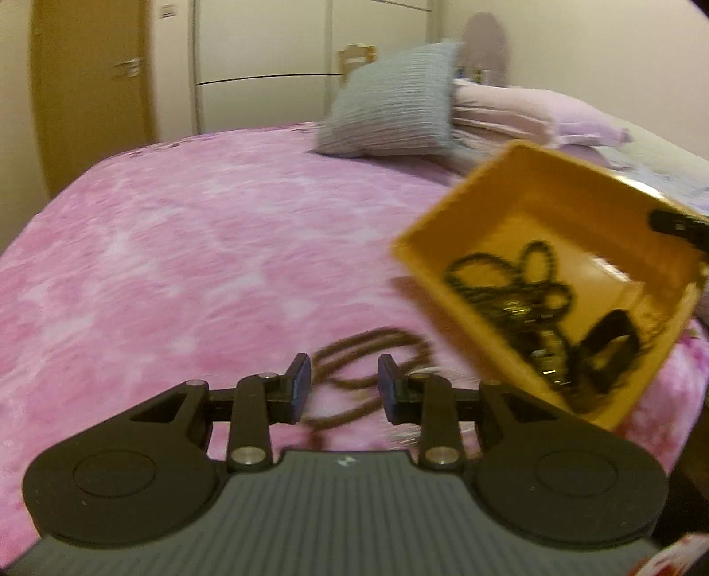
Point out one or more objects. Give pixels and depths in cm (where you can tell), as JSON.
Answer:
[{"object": "black bead necklace", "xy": [501, 275]}, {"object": "black band", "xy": [607, 355]}, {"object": "pink bedspread", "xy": [177, 266], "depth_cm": 35.4}, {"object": "brown bead necklace", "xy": [355, 350]}, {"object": "yellow plastic box", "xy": [554, 191], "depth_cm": 29.7}]

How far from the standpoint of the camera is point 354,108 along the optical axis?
28.71 inches

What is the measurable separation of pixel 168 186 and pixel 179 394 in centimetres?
66.9

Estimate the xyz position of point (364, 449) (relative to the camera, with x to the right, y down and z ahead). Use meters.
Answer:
(0.010, 0.096, 0.172)

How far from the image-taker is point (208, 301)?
297mm

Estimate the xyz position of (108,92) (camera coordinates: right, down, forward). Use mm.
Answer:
(-1435, -1139, 1354)

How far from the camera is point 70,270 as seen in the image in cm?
31.9

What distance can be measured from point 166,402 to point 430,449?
2.71 inches

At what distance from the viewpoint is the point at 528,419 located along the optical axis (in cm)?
7.2

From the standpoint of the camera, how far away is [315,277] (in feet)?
1.129

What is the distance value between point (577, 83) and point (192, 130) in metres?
2.270

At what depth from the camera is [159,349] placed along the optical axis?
23.2 cm

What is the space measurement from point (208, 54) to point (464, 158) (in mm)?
1807

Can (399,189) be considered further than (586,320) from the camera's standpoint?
Yes

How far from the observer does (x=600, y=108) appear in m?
1.115

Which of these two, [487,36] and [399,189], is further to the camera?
[487,36]

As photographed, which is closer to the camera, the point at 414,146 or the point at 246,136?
the point at 414,146

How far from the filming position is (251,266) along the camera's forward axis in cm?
36.0
